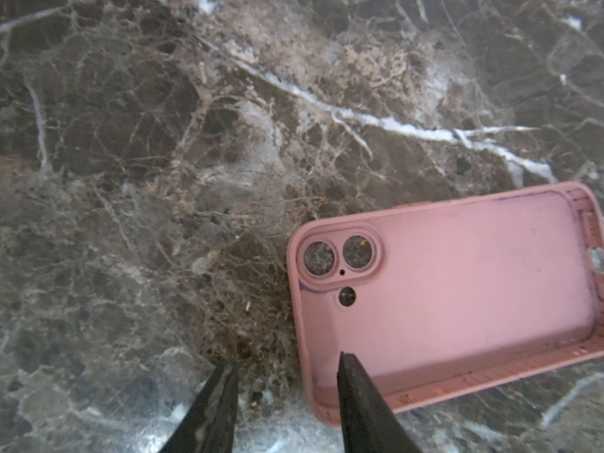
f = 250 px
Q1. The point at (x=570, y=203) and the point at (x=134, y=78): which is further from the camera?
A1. the point at (x=570, y=203)

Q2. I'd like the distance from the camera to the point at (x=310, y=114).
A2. 4.6 inches

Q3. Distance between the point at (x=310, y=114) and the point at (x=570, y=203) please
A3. 5.3 inches

